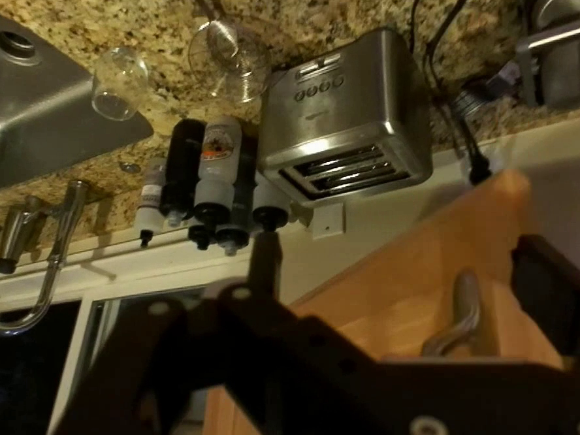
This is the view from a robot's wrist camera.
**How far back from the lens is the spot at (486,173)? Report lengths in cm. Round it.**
Roughly 79 centimeters.

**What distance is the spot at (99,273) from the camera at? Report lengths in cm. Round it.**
The spot at (99,273) sits about 131 centimeters away.

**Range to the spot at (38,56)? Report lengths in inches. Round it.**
Somewhere near 48 inches.

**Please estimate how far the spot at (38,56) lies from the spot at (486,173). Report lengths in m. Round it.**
Best guess: 1.11 meters.

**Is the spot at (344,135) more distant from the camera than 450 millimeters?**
yes

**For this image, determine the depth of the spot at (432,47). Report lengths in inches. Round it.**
Around 31 inches.

